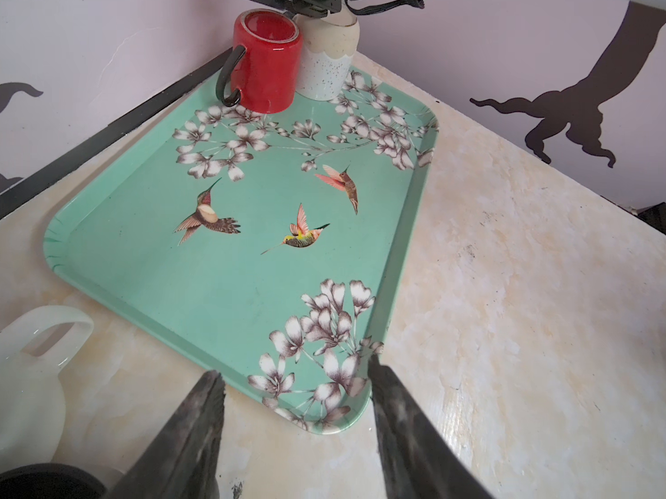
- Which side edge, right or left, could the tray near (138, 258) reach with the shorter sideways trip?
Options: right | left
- left
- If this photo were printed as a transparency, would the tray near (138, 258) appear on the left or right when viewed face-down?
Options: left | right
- right
